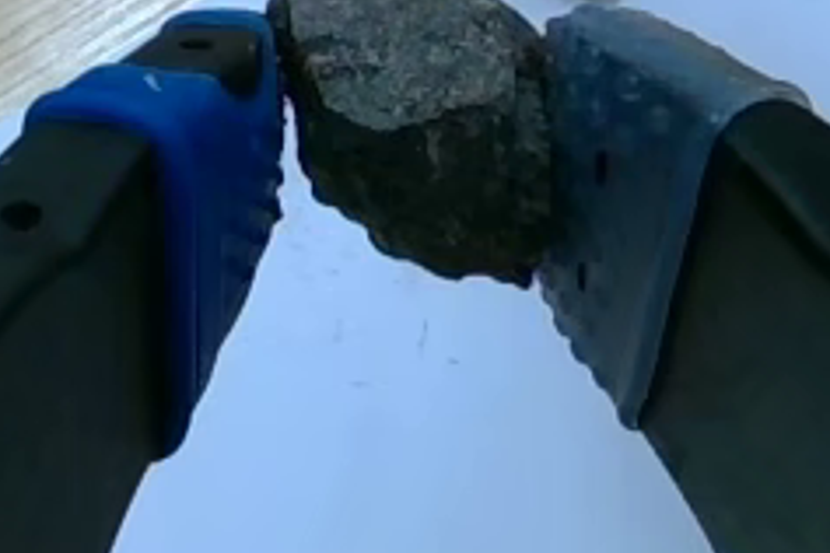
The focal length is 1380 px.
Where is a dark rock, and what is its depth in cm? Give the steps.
Position in the image: (411, 75)
Endpoints: (298, 124), (543, 111)
Size in the image = sqrt((543 - 298)**2 + (124 - 111)**2) = 245 px
True size ~ 2.6 cm
Depth = focal length * true size / size in the image = 1380 * 2.6 / 245 = 14.6 cm
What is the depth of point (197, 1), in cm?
34.5
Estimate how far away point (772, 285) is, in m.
0.108
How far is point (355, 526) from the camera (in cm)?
28.3
